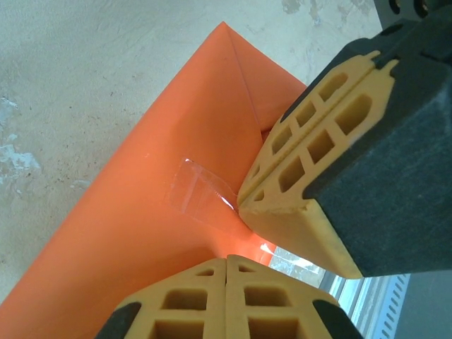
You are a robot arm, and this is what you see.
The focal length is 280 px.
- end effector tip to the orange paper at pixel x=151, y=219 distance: 3.0 centimetres.
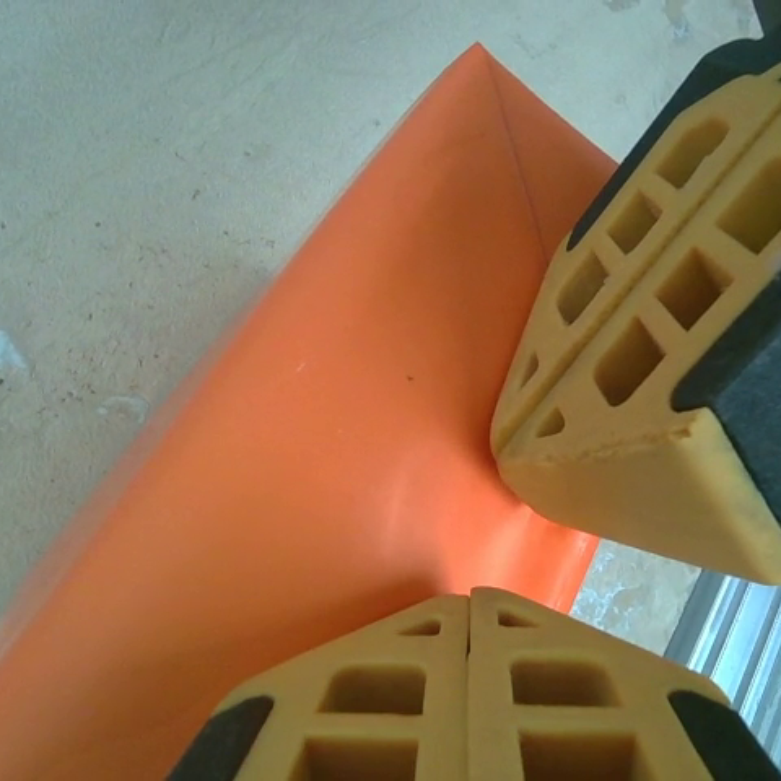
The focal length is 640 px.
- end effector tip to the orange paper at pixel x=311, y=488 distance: 3.0 centimetres.
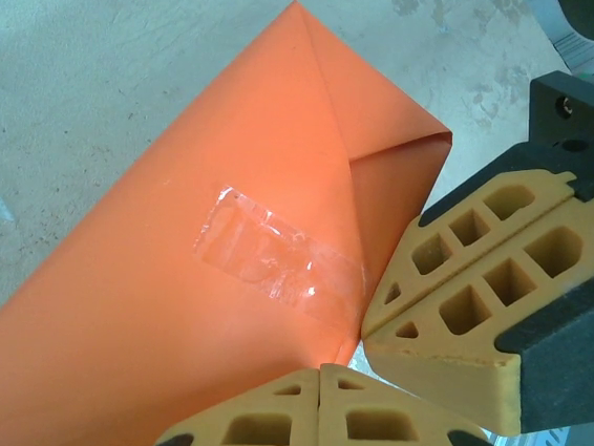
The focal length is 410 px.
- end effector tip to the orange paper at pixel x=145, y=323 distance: 4.0 centimetres.
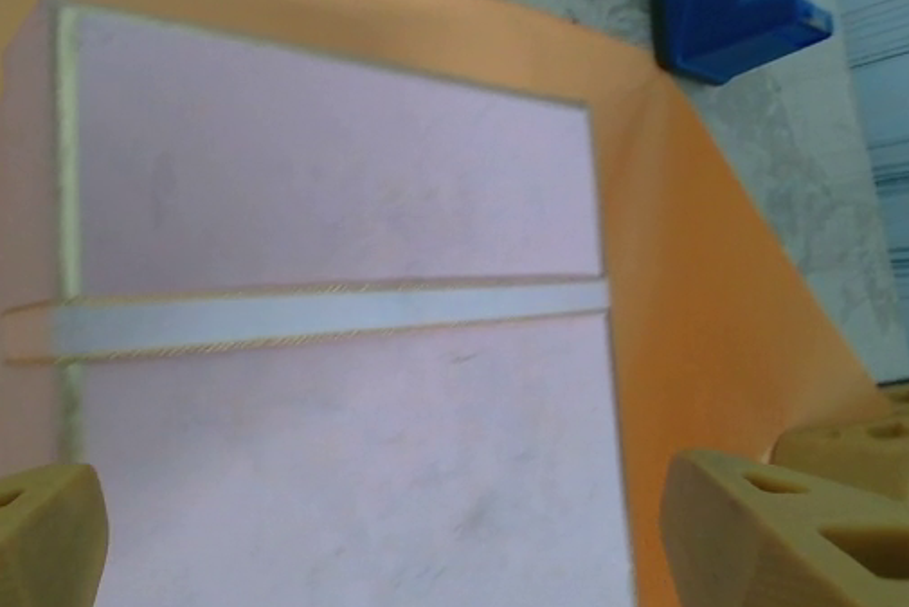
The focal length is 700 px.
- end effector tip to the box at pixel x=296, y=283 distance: 5.1 centimetres.
